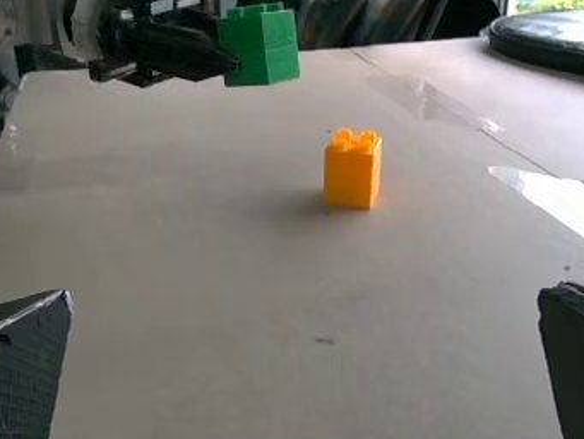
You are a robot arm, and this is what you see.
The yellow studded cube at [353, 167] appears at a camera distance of 16.2 inches.
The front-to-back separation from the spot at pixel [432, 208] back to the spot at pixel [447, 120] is 5.8 inches.
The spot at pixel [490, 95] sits 25.0 inches from the camera.
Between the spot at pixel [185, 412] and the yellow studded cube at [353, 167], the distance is 7.9 inches.
